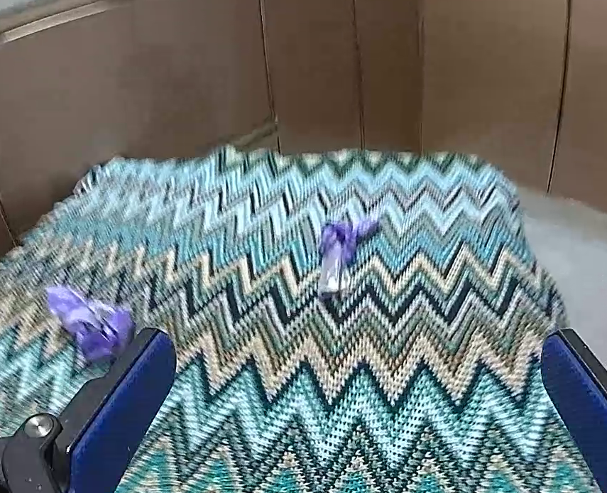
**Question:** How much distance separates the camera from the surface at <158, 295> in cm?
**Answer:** 39.8 cm

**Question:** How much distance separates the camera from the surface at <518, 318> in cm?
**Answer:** 31.4 cm

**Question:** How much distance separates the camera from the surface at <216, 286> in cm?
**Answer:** 40.3 cm

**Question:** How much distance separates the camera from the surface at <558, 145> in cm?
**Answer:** 103.4 cm

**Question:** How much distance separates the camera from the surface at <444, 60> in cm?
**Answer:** 115.3 cm

